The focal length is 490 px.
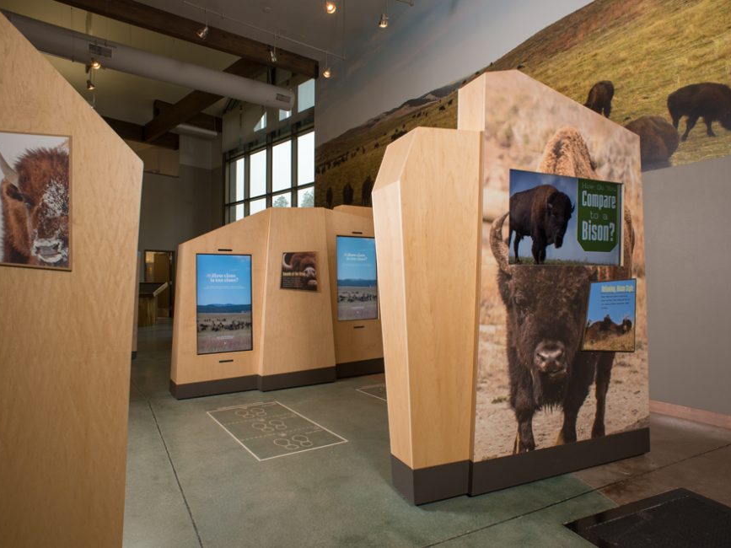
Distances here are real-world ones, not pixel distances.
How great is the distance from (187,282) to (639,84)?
575 cm

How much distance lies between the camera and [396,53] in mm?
9998

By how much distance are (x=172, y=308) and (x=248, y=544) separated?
54.4 ft

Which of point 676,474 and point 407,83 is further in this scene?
point 407,83

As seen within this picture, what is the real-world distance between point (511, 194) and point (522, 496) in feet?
6.34

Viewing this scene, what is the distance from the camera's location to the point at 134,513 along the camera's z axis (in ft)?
9.59

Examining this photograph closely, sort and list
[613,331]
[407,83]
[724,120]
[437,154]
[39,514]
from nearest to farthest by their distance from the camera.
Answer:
[39,514] < [437,154] < [613,331] < [724,120] < [407,83]

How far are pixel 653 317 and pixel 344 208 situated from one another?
14.3ft

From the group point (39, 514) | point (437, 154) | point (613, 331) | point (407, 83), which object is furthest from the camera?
point (407, 83)

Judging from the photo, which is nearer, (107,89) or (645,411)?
(645,411)

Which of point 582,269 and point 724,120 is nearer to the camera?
point 582,269

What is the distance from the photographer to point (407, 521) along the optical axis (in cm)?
277

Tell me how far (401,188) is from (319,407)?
10.2 ft

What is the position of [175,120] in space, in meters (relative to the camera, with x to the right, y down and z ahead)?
(-5.92, -4.81, 15.34)

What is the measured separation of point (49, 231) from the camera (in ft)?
5.56

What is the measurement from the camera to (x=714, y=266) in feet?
15.5

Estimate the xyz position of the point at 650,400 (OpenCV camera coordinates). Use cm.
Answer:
(309, 138, 524)

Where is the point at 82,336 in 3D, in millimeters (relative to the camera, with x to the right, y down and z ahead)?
(-1018, 226, 1771)

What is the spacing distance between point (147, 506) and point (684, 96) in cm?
620

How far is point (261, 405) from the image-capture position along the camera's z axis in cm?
538

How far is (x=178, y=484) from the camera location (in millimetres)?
3340

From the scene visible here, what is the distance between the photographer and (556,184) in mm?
3351

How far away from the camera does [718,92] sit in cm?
488
